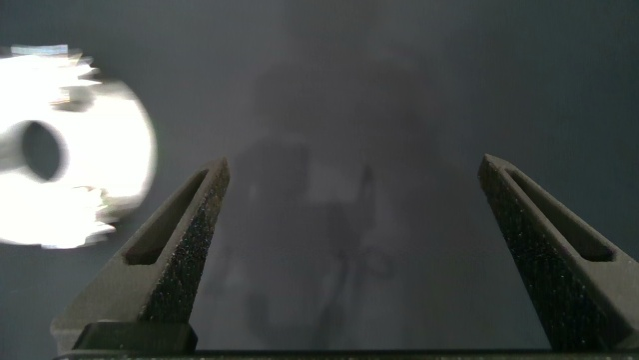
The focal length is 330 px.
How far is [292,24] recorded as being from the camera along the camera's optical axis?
0.872 ft

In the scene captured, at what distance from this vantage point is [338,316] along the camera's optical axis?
0.299 m

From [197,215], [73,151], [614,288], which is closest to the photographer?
[614,288]

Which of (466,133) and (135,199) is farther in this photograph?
(466,133)

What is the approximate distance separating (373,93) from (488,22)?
12.4 cm

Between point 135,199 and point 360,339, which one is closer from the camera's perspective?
point 135,199

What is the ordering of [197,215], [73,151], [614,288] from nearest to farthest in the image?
1. [614,288]
2. [197,215]
3. [73,151]

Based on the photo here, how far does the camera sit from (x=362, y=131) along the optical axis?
283 millimetres

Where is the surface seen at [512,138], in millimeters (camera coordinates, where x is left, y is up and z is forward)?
(-178, 40, 304)

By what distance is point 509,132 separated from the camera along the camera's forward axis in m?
0.303

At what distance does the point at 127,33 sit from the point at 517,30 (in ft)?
1.092

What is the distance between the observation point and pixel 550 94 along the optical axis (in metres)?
0.305

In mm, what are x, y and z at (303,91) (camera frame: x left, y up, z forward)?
(18, 75, 272)

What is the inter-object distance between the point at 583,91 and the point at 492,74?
97mm

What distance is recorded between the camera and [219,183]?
115 mm

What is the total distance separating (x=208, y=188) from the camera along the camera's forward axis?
4.12 inches

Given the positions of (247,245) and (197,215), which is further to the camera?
(247,245)

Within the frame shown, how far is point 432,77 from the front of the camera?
0.943 ft

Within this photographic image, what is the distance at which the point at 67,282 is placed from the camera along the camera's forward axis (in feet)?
0.858

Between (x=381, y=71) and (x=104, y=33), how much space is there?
8.73 inches

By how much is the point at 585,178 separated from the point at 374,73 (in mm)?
238

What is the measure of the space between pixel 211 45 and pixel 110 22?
0.247 ft

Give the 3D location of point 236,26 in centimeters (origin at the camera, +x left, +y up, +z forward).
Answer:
(7.1, 12.4, 26.0)
